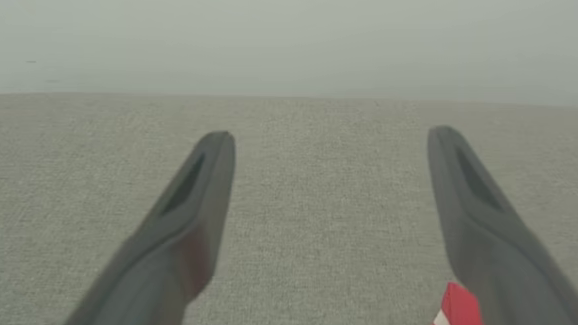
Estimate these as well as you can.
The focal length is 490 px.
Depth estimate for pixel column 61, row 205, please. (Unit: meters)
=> 0.348
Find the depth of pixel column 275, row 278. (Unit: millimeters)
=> 293
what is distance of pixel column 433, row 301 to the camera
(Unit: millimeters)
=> 276
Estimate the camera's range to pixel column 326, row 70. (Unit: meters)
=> 0.668
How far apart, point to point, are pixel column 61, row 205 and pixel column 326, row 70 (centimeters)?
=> 40.7
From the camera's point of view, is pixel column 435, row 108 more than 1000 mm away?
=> No.
